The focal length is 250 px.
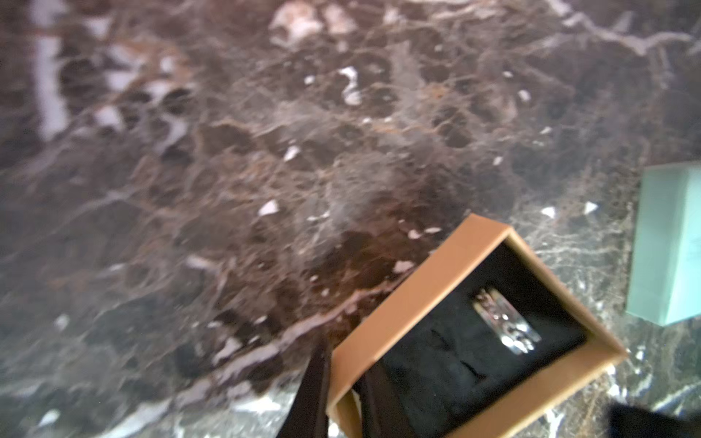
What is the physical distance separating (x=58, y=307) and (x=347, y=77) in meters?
0.12

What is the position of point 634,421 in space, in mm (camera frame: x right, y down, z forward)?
(189, 127, 160)

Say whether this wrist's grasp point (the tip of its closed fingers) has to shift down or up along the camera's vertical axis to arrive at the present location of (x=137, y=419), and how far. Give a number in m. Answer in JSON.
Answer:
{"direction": "down", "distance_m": 0.018}

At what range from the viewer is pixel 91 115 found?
2.84 inches

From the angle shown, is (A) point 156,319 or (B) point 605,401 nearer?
(A) point 156,319

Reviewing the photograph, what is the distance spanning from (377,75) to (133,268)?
0.10 m

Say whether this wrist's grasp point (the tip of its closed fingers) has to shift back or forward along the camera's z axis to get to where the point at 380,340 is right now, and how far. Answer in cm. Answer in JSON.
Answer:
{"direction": "back", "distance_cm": 2.0}

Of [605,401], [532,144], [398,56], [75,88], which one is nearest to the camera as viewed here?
[75,88]

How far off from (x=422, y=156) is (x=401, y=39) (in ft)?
0.14

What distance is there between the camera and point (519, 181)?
11.5 centimetres

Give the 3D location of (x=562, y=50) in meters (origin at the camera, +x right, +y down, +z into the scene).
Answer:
(0.099, -0.069, 0.111)

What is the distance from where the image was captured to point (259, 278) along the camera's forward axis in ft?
0.30

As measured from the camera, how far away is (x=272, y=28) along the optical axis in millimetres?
81

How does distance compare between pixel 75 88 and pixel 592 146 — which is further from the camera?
pixel 592 146

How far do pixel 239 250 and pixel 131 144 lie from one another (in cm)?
4.5

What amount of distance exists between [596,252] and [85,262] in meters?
0.23

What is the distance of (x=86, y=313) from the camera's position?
0.08 m

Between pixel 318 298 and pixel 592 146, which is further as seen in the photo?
pixel 592 146

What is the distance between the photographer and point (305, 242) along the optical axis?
0.09m

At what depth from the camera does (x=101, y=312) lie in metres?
0.08

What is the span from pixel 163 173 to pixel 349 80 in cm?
6.9

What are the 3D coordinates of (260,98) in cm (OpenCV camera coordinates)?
(-2.8, -3.6, 8.3)

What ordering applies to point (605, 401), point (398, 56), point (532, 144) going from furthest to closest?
point (605, 401) → point (532, 144) → point (398, 56)

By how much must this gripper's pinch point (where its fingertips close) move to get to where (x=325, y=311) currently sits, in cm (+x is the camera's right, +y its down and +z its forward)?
(-0.8, -1.3, 0.4)

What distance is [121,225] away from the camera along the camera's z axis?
0.08 meters

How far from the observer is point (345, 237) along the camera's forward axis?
9.7cm

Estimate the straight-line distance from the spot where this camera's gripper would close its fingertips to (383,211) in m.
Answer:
0.05
